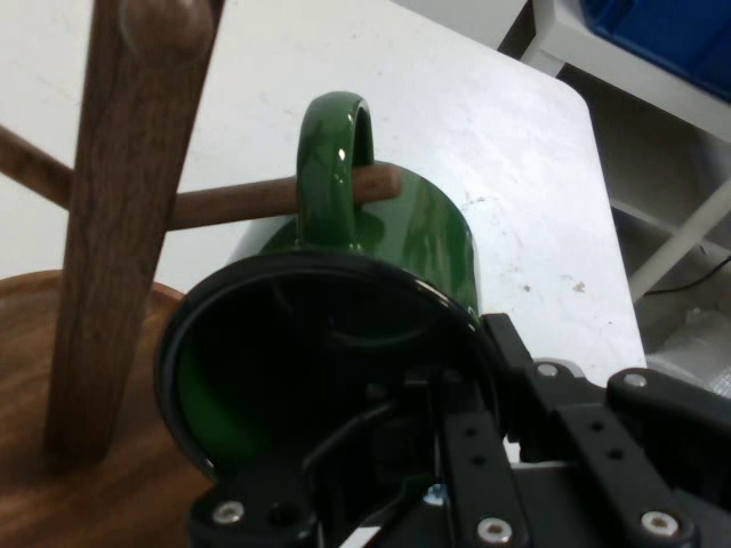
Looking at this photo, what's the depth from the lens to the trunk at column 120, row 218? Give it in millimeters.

Approx. 166 millimeters

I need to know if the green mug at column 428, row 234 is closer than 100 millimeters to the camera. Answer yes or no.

No

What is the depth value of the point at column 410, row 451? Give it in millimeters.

Approx. 148 millimeters

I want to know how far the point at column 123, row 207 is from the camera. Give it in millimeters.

Approx. 163 millimeters

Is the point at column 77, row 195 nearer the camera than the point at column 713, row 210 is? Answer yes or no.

Yes

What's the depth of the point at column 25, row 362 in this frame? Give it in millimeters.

Approx. 277 millimeters

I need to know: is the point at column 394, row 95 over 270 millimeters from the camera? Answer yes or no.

Yes

